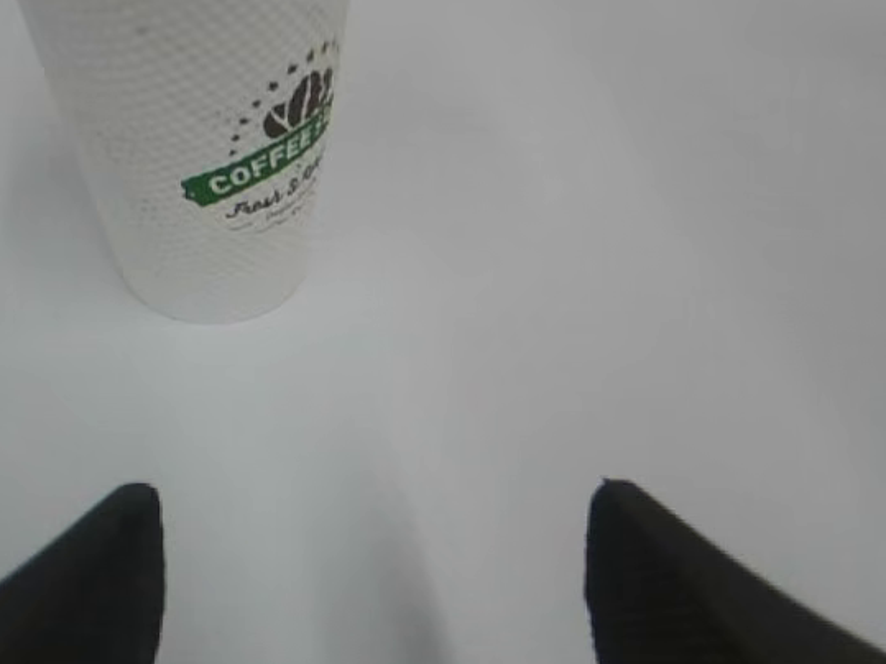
Input: Looking at the wrist feed, should the fingers be moved up or down to point at the paper cup near 193,69?
Output: It has to go up to point at the paper cup near 193,69.
Input: Sideways adjustment for the paper cup near 193,69?
Output: Around 3.6 cm left.
Input: How far in front of the tool tip does the paper cup near 193,69 sit along the tool axis, ignoring sideways offset?
Output: About 6.6 cm along the axis.
